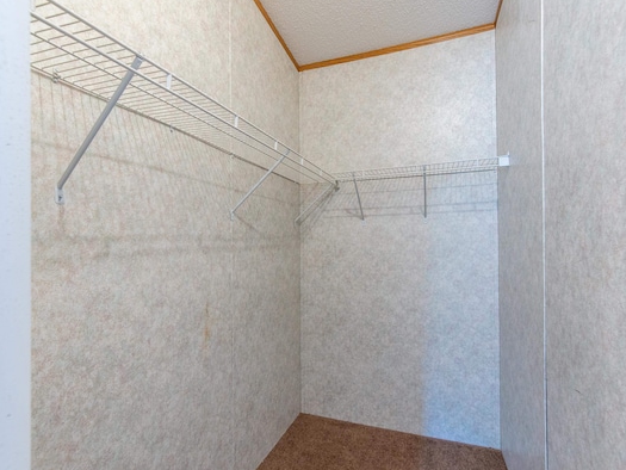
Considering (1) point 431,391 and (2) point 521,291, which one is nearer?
(2) point 521,291

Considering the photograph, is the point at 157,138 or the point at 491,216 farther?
the point at 491,216

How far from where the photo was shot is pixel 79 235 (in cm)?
74

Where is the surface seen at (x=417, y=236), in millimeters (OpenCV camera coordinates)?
(658, 13, 1933)

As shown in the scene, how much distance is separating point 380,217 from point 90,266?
1624 mm

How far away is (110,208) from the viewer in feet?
2.71

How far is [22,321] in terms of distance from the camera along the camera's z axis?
0.31 metres

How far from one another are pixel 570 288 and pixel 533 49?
2.95ft

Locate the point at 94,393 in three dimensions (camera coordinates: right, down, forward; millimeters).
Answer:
(-578, 418, 774)

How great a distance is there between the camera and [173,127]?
105 centimetres

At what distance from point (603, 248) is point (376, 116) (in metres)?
1.56

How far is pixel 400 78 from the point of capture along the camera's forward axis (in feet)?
6.51

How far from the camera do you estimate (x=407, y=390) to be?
6.26ft

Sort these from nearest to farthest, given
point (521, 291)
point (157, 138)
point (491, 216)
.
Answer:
point (157, 138) < point (521, 291) < point (491, 216)

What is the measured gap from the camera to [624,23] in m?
0.64

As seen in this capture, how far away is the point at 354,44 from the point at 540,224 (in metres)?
1.55

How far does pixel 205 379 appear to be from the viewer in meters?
1.18

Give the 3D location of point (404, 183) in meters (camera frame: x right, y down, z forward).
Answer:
(0.59, -0.33, 1.97)

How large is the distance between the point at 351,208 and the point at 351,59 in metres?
1.01

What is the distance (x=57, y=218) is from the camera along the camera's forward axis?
27.5 inches

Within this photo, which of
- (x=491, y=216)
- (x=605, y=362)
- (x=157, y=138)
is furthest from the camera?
(x=491, y=216)

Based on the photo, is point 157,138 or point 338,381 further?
point 338,381

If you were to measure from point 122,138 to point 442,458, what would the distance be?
84.3 inches
